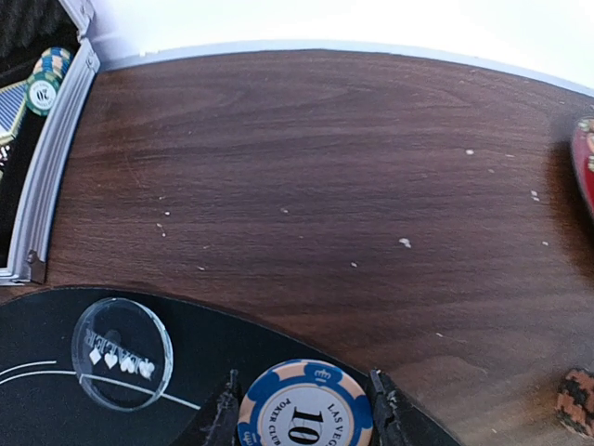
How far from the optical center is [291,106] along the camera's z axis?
20.5cm

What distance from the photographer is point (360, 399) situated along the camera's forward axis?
0.080m

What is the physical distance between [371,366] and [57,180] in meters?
0.231

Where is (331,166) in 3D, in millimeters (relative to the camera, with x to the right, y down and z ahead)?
(18, -32, 186)

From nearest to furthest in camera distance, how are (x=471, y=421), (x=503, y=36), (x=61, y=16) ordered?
(x=471, y=421) < (x=61, y=16) < (x=503, y=36)

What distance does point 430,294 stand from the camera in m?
0.158

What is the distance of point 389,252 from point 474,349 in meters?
0.075

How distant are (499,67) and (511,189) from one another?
0.144 m

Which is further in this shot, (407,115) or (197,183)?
(407,115)

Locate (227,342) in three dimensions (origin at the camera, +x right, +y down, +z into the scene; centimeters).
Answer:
(-3.6, 6.0, 14.4)

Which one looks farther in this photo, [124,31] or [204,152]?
[124,31]

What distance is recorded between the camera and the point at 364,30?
0.229m

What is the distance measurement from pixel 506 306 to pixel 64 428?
27.0cm

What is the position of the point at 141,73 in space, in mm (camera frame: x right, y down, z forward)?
(-134, -123, 220)

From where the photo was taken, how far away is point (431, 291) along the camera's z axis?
0.158 metres

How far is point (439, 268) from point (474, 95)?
6.05 inches

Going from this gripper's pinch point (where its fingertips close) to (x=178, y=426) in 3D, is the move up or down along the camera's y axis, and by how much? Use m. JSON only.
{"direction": "down", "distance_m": 0.049}

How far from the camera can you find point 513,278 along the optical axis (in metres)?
0.160

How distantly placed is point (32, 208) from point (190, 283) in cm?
11.7

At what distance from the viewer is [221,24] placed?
22.1cm

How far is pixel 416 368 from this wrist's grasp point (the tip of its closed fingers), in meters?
0.079

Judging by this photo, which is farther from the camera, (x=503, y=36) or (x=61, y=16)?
(x=503, y=36)

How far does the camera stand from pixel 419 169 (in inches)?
7.37

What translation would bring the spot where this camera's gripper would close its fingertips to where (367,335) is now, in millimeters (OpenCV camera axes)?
(31, 3, 57)

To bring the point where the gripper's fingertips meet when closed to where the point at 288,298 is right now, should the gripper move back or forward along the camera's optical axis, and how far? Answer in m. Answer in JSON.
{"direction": "forward", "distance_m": 0.064}

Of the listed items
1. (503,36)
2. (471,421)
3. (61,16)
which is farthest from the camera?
(503,36)

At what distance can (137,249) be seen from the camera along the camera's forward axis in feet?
0.538
